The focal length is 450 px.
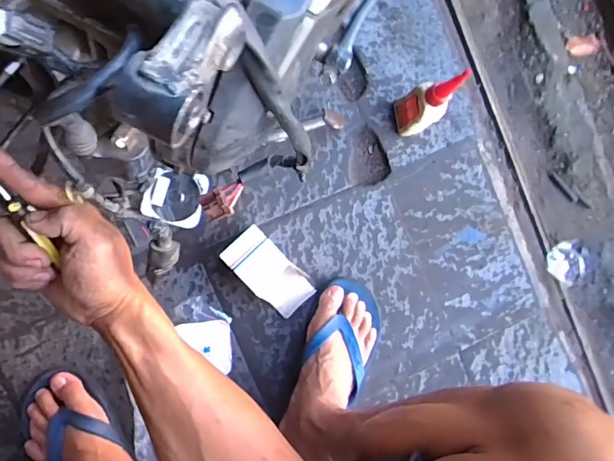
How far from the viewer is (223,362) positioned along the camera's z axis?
63.9 centimetres

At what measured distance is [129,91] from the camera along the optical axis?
7.76 inches

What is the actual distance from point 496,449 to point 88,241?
31.5 cm

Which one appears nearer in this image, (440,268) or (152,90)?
(152,90)

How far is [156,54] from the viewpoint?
0.664 feet

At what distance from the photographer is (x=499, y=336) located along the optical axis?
0.69 metres

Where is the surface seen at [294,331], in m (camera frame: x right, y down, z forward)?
(-0.018, 0.147, 0.657)

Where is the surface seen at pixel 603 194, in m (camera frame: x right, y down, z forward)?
(0.506, -0.062, 0.750)

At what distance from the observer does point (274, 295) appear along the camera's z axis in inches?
24.83

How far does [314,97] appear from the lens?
66.1 cm

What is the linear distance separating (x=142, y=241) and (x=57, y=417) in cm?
24.0

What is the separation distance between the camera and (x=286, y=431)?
0.59 meters

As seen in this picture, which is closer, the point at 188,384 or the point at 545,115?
the point at 188,384

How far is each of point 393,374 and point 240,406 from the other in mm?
361

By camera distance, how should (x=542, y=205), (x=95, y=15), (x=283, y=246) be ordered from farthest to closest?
(x=542, y=205)
(x=283, y=246)
(x=95, y=15)

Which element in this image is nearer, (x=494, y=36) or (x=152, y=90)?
(x=152, y=90)

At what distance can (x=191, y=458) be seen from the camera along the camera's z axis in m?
0.35

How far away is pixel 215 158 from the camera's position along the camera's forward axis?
33.5 centimetres

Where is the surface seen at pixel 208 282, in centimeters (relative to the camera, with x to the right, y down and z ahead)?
(-13.8, 7.3, 64.5)

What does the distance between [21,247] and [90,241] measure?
0.06m

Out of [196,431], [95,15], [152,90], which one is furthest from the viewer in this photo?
[196,431]

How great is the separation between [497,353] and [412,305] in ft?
0.52

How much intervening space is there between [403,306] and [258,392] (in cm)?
24.6
